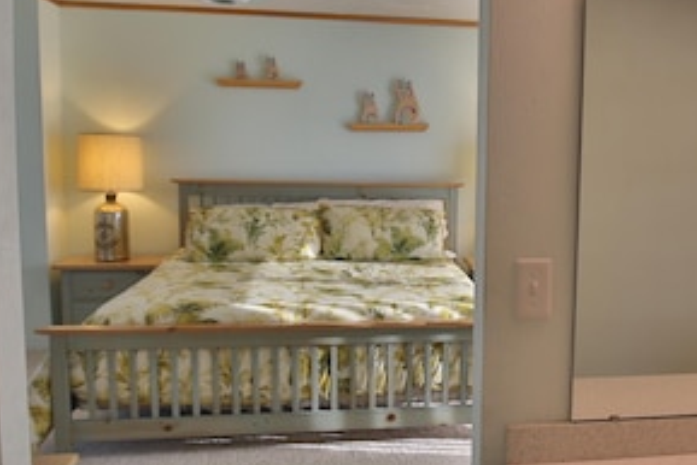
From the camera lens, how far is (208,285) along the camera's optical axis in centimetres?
406

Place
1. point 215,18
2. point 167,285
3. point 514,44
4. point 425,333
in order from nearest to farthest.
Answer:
1. point 514,44
2. point 425,333
3. point 167,285
4. point 215,18

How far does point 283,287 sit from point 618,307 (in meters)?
2.70

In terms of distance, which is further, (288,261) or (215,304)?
(288,261)

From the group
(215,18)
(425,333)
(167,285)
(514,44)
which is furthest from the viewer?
(215,18)

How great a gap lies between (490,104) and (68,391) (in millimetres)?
2775

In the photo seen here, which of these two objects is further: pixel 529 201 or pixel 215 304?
pixel 215 304

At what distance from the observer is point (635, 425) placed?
143cm

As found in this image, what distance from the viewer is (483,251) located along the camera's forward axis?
1446 mm

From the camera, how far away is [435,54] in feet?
16.7

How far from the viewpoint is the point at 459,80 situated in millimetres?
5090

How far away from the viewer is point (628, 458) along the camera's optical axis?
1.43m

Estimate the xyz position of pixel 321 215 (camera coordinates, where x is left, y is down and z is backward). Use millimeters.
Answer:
(136, -113, -4961)

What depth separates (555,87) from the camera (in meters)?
1.39

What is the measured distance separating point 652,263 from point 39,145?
4.20m

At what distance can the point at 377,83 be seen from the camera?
5133 mm

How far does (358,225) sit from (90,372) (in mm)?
1843

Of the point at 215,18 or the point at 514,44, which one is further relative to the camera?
the point at 215,18

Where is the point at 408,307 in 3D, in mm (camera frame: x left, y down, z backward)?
(-315, 367, -3614)

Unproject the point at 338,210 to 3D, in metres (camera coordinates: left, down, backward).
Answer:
(0.03, -0.14, -4.90)

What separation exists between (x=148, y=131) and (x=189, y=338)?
219 centimetres

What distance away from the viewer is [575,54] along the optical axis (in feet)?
4.53

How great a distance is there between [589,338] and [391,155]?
381 cm
